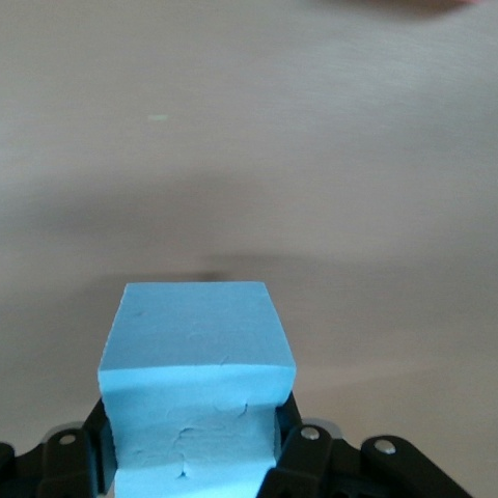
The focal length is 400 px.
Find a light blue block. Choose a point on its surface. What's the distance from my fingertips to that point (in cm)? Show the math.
Where the fingertips would meet: at (199, 396), depth ≈ 16.4 cm
Light blue block: at (196, 370), depth ≈ 12.6 cm
Forward = object depth − fingertip depth = 12.6 − 16.4 = -3.8 cm
Right of the fingertips ≈ 0.2 cm
Down from the fingertips ≈ -2.2 cm
Distance = √(forward² + right² + down²) = √((-3.8)² + 0.2² + (-2.2)²) = 4.4 cm
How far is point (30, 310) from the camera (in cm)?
22.7
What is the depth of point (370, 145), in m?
0.205
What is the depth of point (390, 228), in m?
0.216
